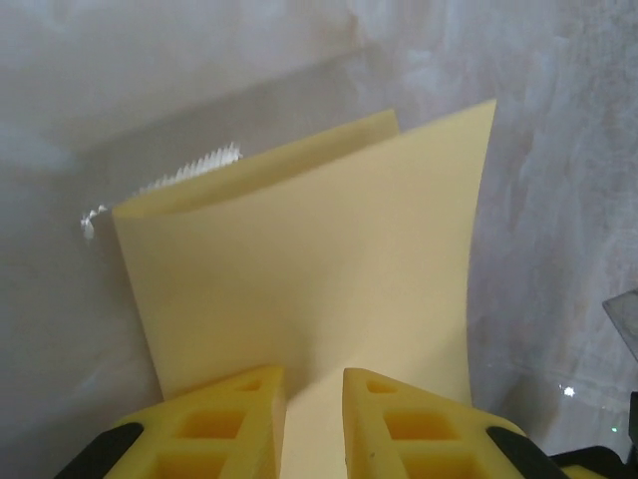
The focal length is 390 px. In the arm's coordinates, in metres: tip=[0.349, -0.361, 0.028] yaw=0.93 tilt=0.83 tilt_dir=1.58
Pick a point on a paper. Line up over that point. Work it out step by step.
Paper: pixel (326, 268)
Spot straight below the gripper: (296, 378)
Error right in the image: about 0.008 m
Error up in the image: about 0.028 m
Image right, in the arm's axes = (cos(yaw), sin(yaw)) = (cos(0.93), sin(0.93)) = (0.598, 0.802)
Image up, in the arm's axes = (-sin(yaw), cos(yaw)) = (-0.802, 0.598)
Move = error right * image right + error up * image up = 0.008 * (0.598, 0.802) + 0.028 * (-0.802, 0.598) = (-0.018, 0.023) m
Target = tip + move = (0.349, -0.361) + (-0.018, 0.023) = (0.331, -0.338) m
Length of the move = sqrt((-0.018)^2 + 0.023^2) = 0.029 m
Already lined up (within 0.02 m)? 0.029 >= 0.02, so no
